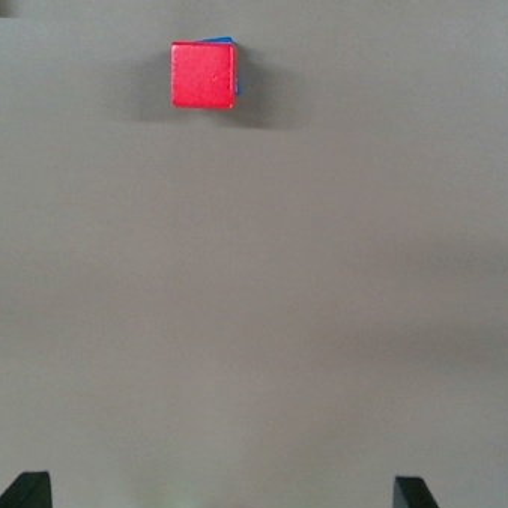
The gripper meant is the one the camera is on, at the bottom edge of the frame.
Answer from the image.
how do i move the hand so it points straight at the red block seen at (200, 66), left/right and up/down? Left by 4.0cm / up by 19.4cm
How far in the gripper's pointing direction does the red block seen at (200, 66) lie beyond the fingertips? About 32.9cm
